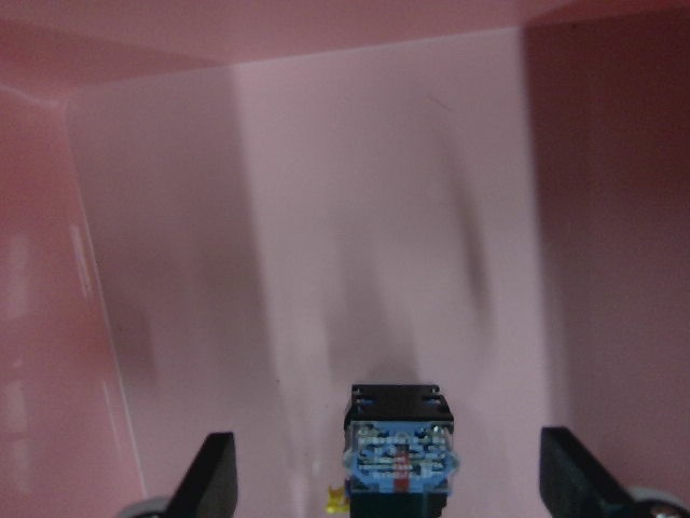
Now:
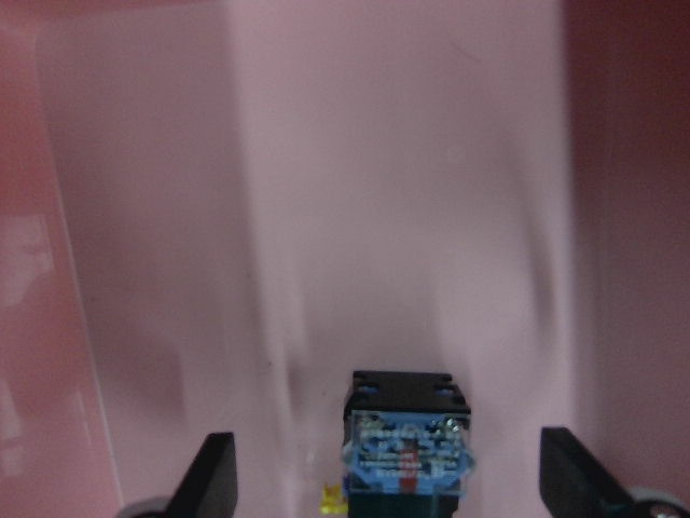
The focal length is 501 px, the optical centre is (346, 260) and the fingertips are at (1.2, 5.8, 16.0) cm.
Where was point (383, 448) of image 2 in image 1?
[378, 453]
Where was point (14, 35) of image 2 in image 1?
[46, 102]
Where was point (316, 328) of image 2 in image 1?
[317, 349]
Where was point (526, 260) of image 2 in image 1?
[499, 281]
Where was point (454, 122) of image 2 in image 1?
[433, 163]
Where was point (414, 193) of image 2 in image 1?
[400, 226]
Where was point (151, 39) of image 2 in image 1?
[167, 99]
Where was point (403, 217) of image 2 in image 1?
[391, 248]
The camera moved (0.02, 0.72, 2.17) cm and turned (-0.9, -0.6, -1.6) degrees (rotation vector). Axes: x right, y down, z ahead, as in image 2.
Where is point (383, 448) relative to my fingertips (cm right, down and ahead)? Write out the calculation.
Same point in image 1: (378, 453)
Lens distortion: small
With the camera's turn undone = (378, 453) rotated by (0.9, 0.6, 1.6) degrees = (378, 445)
Shift in x = 378 − 383 = -5 px, too small to triangulate
Depth by eye ≈ 13.7 cm
Right of the camera = (x − centre x) × depth ÷ focal length = (383 − 346) × 13.7 ÷ 501 = 1.0 cm
Down from the camera = (y − centre y) × depth ÷ focal length = (448 − 260) × 13.7 ÷ 501 = 5.1 cm
From the fingertips = (right, down, depth) − fingertips = (1.0, 5.1, 13.7) − (1.2, 5.8, 16.0) = (-0.2, -0.7, -2.3) cm
Between the fingers? yes
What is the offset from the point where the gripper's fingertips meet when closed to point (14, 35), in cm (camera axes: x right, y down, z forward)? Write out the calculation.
Same point in image 1: (46, 102)
Lens distortion: small
With the camera's turn undone = (46, 102) rotated by (0.9, 0.6, 1.6) degrees = (56, 86)
Shift in y = 86 − 35 = 51 px
Pixels from centre = 86 − 260 = -174 px
Depth = (focal length × move down − pixels from centre × move ahead) ÷ shift = (501 × 0.72 − (-174) × 2.17) ÷ 51 = (360.72 − (-377.58)) ÷ 51 = 738.3 ÷ 51 = 14.5 cm
Right of the camera = (x − centre x) × depth ÷ focal length = (14 − 346) × 14.5 ÷ 501 = -9.6 cm
Down from the camera = (y − centre y) × depth ÷ focal length = (35 − 260) × 14.5 ÷ 501 = -6.5 cm
From the fingertips = (right, down, depth) − fingertips = (-9.6, -6.5, 14.5) − (1.2, 5.8, 16.0) = (-10.8, -12.3, -1.5) cm
Between the fingers? no
